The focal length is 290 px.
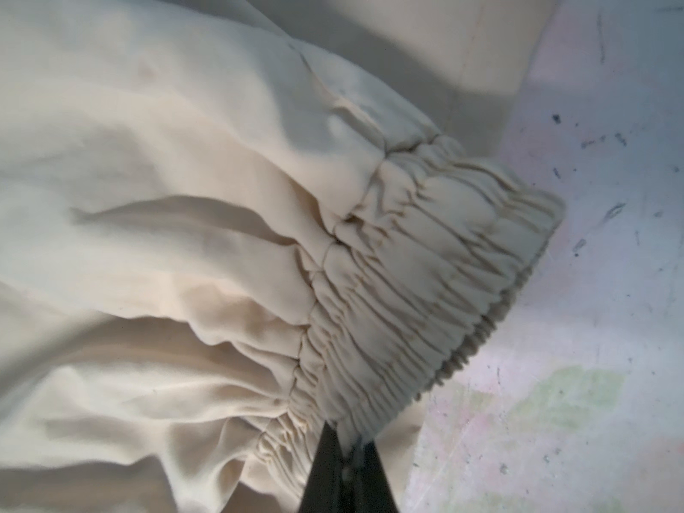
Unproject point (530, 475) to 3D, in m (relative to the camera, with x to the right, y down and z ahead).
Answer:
(0.091, 0.098, 0.135)

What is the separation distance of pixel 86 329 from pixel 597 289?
22.1 centimetres

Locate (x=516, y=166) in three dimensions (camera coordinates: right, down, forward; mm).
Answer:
(74, -35, 123)

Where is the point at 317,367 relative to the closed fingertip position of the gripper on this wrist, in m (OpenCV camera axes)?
(-0.008, -0.016, 0.009)

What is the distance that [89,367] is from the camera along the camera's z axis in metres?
0.11

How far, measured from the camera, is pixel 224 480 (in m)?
0.13

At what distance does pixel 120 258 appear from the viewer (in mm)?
100

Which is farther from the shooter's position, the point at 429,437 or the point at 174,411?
the point at 429,437

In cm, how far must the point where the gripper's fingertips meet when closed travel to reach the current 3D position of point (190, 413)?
6.6

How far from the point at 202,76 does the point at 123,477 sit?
167 millimetres

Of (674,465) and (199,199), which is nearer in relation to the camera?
(199,199)

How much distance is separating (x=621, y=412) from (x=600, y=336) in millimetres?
36

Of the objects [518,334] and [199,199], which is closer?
[199,199]

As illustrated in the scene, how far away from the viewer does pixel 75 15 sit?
0.292ft

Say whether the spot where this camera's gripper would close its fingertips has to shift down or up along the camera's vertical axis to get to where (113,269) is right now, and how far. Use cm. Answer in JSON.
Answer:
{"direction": "up", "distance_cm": 4.9}

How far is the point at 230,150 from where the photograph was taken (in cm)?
9.3

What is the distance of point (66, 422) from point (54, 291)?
0.188 feet

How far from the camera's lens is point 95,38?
0.09m

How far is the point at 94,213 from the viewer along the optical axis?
0.331 feet

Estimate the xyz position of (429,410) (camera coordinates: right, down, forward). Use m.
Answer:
(0.042, 0.069, 0.136)

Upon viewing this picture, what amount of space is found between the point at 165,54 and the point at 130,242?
0.183 ft

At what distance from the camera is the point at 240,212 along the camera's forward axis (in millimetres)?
100

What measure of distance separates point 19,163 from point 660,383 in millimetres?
268

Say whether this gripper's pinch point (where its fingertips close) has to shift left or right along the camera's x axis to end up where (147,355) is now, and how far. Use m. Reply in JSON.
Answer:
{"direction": "left", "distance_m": 0.076}

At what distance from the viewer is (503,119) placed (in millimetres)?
121
